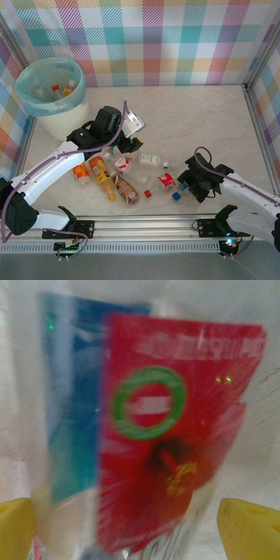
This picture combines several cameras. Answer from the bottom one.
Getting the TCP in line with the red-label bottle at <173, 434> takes 1.3 cm right and 3.9 cm up.
